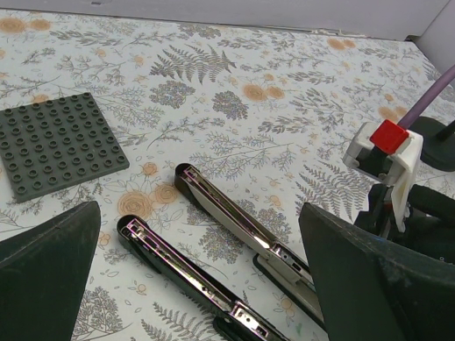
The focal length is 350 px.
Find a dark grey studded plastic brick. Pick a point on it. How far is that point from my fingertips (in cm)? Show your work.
Where the fingertips would meet: at (200, 211), depth ≈ 14.9 cm
Dark grey studded plastic brick: at (57, 145), depth ≈ 39.9 cm
Ahead = object depth - fingertip depth = 39.9 - 14.9 = 25.0 cm
Right of the fingertips ≈ -16.9 cm
Down from the fingertips ≈ -4.7 cm
Straight-line distance = √(ahead² + right² + down²) = √(25.0² + (-16.9)² + (-4.7)²) = 30.5 cm
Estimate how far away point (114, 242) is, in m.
0.361
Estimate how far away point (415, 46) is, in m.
0.815
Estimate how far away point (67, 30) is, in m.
0.537
